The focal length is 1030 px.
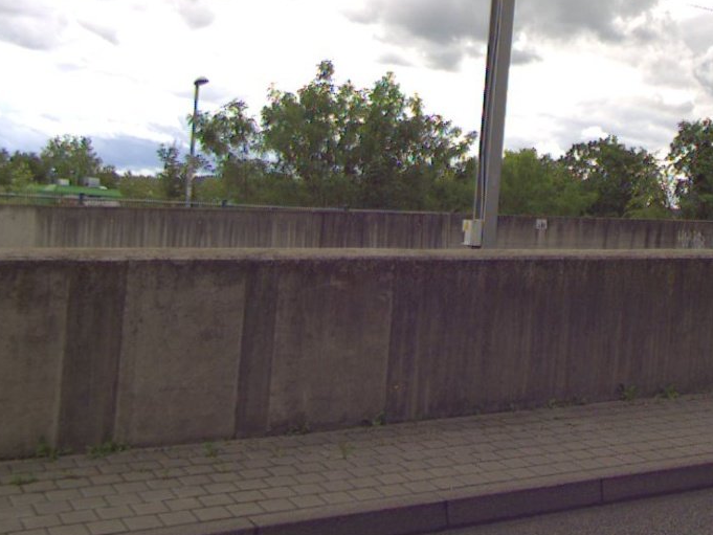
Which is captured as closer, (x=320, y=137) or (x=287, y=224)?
(x=287, y=224)

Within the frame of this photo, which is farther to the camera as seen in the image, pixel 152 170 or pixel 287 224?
pixel 152 170

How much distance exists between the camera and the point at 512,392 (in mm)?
7076

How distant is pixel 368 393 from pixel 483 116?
26.0ft

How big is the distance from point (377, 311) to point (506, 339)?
1.04 meters

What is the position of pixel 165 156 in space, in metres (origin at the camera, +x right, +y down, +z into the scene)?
(-4.54, -2.58, 25.06)

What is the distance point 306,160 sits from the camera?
1102 inches

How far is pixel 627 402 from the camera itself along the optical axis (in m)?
7.14

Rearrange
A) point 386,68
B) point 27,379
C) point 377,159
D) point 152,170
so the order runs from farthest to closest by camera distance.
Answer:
point 386,68 > point 377,159 > point 152,170 > point 27,379

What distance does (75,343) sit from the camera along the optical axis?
5608 mm

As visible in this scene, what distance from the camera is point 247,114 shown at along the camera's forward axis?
28.3m

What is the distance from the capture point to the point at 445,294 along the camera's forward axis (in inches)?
265

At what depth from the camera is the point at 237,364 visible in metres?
6.08

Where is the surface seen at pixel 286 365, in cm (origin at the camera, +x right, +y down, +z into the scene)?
(-41, 56, 621)

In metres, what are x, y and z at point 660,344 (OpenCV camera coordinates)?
(2.32, 0.57, 7.76)

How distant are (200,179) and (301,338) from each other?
24.1 m

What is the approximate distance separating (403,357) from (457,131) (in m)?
26.6

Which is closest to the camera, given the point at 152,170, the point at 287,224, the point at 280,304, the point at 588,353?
the point at 280,304

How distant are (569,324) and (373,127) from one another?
22.9 meters

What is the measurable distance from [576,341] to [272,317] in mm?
2375

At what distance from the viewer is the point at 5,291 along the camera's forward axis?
5416 millimetres

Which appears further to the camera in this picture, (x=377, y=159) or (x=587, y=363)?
(x=377, y=159)

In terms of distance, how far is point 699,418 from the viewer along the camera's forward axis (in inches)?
265
